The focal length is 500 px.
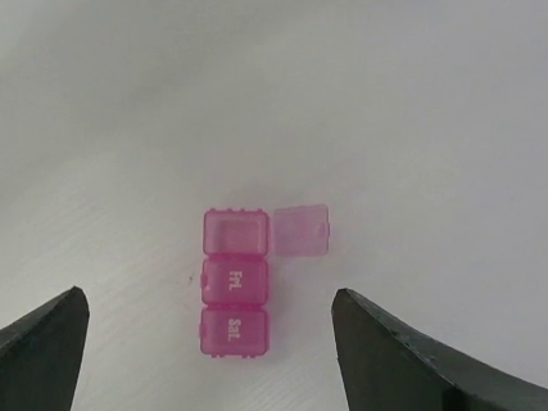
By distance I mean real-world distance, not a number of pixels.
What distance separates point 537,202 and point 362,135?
12.0 cm

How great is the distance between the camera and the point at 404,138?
339 millimetres

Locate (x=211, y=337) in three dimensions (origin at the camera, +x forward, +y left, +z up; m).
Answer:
(0.283, 0.036, -0.075)

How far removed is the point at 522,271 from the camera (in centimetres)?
33.2

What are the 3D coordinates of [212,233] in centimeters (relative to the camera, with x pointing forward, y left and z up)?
(29.7, 3.7, -1.7)

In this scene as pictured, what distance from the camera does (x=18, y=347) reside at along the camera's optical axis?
9.3 cm

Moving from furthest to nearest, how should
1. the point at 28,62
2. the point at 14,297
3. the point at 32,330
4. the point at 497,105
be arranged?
the point at 497,105 > the point at 28,62 > the point at 14,297 > the point at 32,330

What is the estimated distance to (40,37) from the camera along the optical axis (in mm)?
326

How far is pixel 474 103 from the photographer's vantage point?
34.8 cm

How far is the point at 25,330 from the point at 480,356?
291mm

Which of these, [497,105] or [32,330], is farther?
[497,105]

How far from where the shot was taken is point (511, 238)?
13.19 inches

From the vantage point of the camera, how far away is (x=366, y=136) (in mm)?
337

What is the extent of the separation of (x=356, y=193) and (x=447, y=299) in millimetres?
88

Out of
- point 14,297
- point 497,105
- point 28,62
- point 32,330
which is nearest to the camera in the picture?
point 32,330

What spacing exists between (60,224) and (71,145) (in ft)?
0.168

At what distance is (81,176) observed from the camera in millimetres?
313

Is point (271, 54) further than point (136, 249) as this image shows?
Yes

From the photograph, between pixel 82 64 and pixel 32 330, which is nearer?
pixel 32 330

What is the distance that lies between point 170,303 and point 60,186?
0.102 m

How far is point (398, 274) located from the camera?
32.3 cm

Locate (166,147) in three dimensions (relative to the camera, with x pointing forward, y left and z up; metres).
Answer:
(0.322, 0.070, 0.038)

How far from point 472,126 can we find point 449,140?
0.061 feet
